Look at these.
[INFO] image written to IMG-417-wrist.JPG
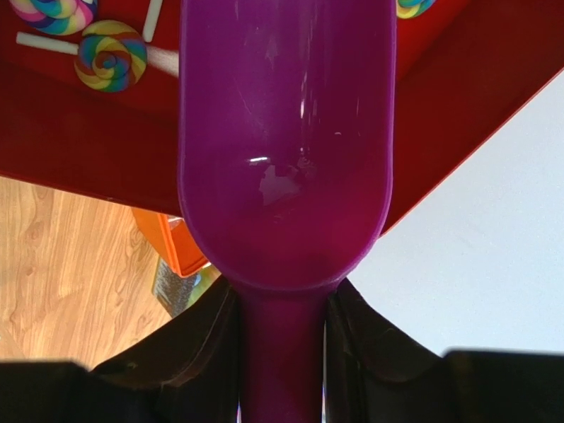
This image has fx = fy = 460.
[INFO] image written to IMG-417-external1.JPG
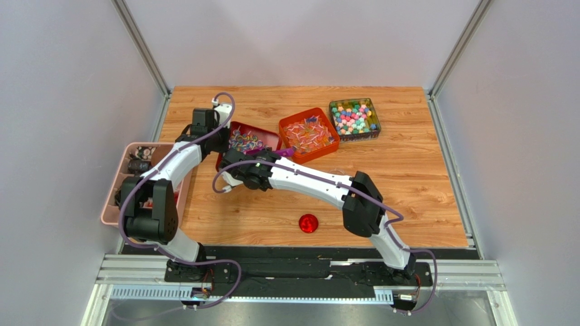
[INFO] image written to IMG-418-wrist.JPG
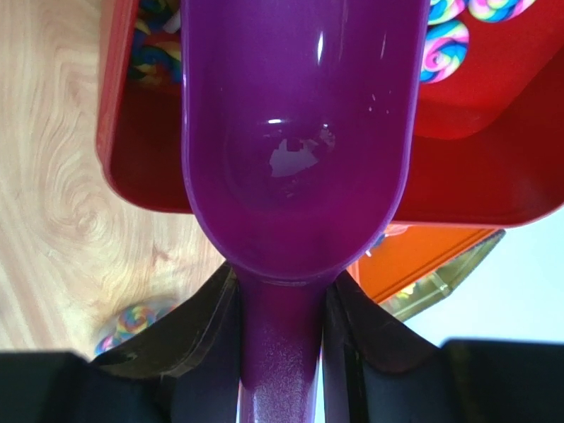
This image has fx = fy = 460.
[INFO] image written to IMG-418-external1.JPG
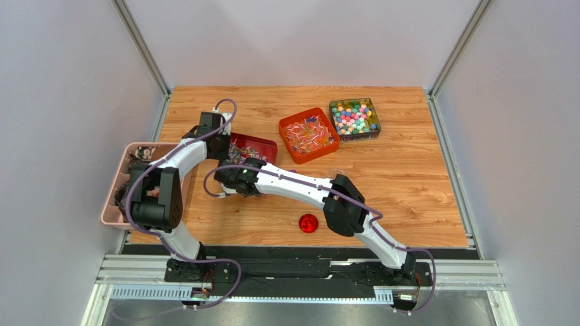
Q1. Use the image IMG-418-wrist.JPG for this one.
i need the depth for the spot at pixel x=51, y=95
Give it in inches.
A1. ~6.5 inches

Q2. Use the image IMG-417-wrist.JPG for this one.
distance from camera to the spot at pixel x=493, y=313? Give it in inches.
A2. ~23.6 inches

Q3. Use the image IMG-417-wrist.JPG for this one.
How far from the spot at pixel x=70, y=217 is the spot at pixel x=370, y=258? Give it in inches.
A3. ~18.5 inches

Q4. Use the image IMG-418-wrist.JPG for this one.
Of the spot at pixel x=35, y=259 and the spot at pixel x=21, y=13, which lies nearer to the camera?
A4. The spot at pixel x=21, y=13

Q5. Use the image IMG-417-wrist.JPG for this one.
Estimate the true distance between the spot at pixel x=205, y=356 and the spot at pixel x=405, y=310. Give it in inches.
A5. ~25.9 inches

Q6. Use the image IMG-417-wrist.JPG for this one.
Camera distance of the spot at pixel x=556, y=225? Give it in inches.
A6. ~20.4 inches

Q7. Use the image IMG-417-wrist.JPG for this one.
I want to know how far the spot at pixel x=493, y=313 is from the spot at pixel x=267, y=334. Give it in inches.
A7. ~22.4 inches

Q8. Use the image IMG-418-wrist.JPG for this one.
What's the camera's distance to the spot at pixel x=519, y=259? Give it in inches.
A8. ~25.5 inches

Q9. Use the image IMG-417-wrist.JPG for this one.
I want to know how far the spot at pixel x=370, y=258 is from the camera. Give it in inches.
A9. ~27.3 inches

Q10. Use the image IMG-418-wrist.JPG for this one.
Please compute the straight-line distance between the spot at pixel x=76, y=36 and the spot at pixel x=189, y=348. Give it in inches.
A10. ~4.9 inches

